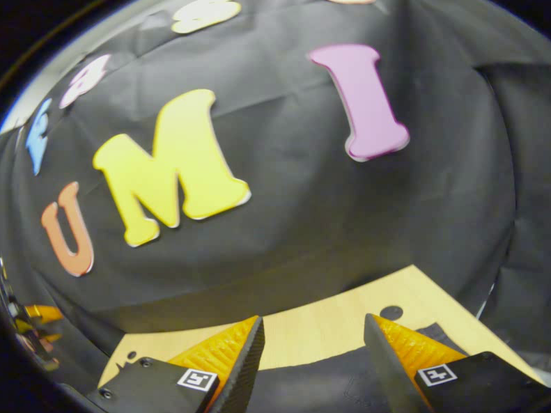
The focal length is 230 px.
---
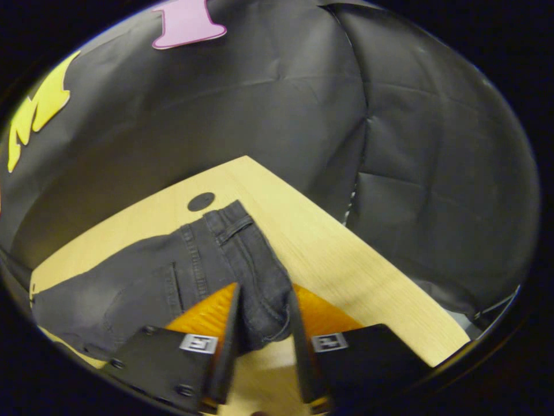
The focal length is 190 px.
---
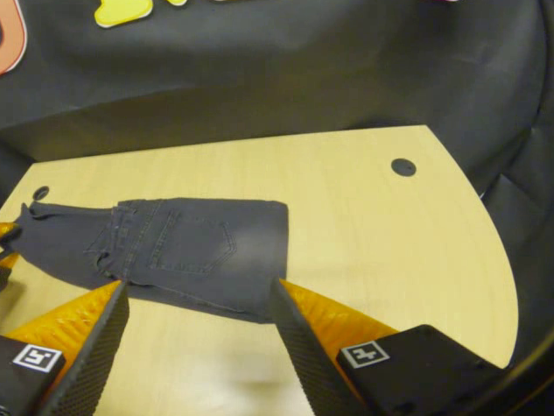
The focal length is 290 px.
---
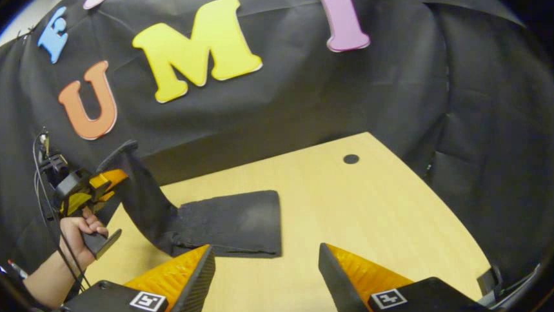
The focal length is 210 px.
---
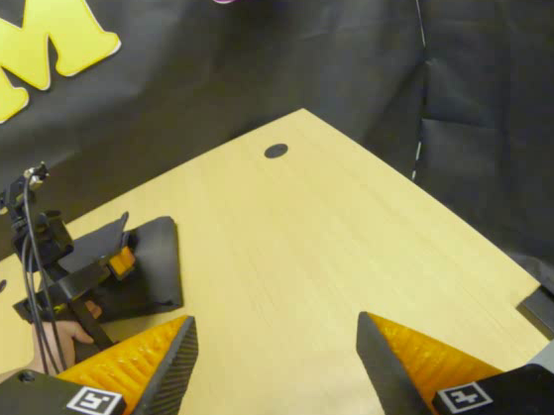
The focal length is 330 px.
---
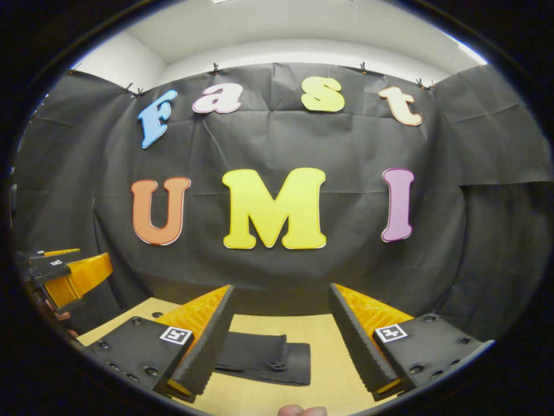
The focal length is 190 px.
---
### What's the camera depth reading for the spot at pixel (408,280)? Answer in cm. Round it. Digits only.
54

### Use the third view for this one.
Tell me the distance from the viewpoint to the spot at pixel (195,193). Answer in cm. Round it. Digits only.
49

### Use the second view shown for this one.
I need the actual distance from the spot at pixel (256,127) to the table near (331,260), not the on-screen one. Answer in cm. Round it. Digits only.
35

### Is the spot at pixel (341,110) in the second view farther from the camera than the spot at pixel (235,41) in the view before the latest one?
No

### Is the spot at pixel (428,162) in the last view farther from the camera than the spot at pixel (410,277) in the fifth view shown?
Yes

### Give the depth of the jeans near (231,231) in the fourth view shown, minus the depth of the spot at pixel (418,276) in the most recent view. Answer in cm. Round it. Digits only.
-11

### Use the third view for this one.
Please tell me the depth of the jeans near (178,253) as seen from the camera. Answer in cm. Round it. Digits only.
37

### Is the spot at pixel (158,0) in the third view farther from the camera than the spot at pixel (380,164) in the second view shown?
No

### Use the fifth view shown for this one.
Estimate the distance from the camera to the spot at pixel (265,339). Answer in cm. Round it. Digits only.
32

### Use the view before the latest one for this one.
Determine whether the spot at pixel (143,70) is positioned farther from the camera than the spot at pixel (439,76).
No

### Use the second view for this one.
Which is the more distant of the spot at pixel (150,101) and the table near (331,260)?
spot at pixel (150,101)

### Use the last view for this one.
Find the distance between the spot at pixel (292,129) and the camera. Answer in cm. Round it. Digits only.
60

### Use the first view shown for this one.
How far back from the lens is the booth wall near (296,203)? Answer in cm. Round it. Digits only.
45

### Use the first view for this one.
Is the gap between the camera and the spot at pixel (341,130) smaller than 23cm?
No

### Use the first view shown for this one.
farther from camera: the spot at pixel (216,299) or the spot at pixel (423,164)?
spot at pixel (216,299)

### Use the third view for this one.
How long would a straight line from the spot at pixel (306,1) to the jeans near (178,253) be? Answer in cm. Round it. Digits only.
48

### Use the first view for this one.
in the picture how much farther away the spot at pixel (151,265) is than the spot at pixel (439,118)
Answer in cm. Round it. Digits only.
10

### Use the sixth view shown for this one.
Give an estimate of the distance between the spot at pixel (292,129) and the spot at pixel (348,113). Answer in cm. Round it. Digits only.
25

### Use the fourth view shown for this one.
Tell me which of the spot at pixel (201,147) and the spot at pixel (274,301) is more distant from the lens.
spot at pixel (201,147)

